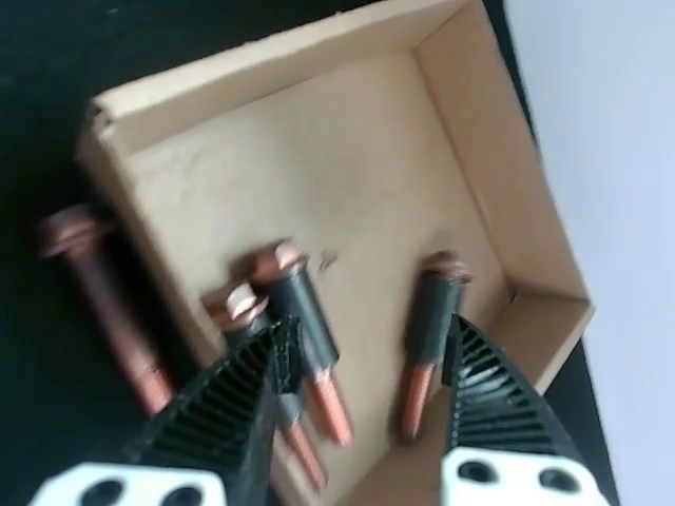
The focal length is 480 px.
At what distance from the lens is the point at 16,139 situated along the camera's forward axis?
149mm

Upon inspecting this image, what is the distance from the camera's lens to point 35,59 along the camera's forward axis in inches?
6.01

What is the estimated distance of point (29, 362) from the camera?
0.145 meters

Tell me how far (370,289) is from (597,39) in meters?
0.174

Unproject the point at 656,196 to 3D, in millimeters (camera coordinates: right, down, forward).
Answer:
(167, -27, 248)

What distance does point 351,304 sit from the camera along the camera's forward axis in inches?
8.62

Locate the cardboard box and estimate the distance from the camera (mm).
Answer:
[475, 138], 253 mm

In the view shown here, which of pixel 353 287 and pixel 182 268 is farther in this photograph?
pixel 353 287

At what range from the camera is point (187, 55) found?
185 mm

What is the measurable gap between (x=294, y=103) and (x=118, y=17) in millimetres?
72

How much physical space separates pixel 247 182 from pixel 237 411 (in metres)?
0.114

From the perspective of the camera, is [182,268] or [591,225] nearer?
[182,268]

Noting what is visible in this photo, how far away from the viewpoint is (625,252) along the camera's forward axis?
0.268 metres

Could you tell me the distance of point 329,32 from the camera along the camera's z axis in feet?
0.518

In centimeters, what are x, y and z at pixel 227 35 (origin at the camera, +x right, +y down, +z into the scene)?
(-4.3, -8.7, 19.7)

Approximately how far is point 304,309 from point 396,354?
0.246 ft

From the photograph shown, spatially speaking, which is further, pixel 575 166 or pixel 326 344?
pixel 575 166

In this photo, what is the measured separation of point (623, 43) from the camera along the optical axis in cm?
23.8
